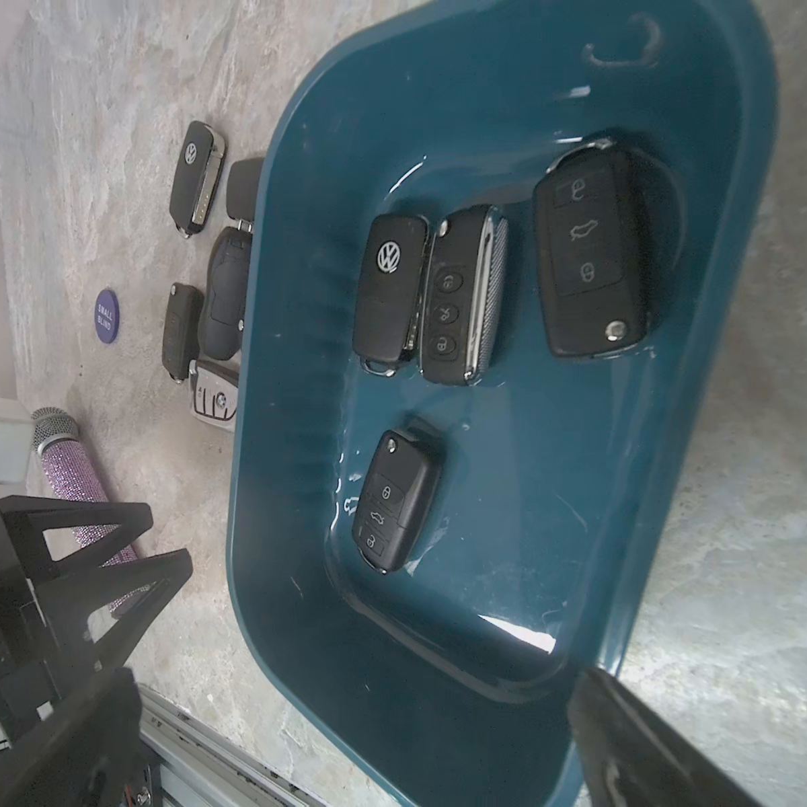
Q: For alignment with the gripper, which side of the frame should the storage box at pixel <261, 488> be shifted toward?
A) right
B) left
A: A) right
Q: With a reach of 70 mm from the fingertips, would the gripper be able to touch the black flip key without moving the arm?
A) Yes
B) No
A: B) No
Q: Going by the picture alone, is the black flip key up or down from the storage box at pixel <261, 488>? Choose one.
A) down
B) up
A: B) up
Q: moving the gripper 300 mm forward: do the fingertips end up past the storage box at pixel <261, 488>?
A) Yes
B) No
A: A) Yes
